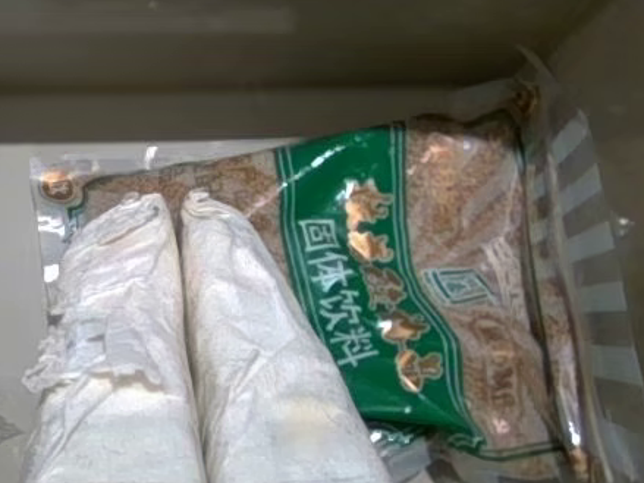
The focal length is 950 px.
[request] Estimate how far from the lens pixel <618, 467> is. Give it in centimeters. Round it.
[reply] 45 centimeters
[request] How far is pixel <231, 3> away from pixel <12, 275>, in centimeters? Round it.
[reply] 18 centimeters
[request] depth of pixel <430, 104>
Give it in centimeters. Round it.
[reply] 55 centimeters
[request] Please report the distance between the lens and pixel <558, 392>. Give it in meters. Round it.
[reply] 0.47 meters
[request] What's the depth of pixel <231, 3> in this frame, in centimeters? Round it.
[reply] 44 centimeters
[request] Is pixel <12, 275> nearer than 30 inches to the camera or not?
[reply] yes
